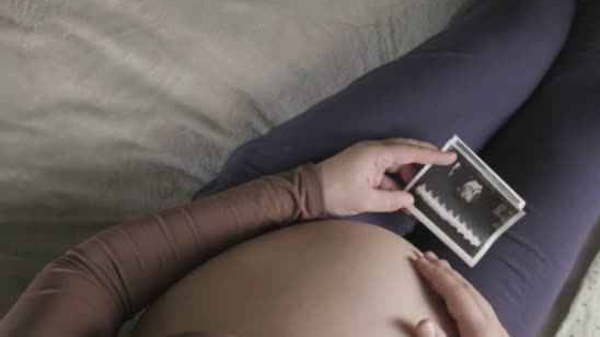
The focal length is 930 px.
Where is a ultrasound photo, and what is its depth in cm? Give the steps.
Position in the image: (464, 204)
Edge pixels: (430, 166), (496, 237)
Span in pixels = √((496 - 430)² + (237 - 166)²) = 97 px
True span ≈ 10.0 cm
Distance = focal length × true span / span in pixels = 930 × 10.0 / 97 = 95.9 cm
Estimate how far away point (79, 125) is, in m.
1.038
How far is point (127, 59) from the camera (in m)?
1.078
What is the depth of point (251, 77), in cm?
112.1
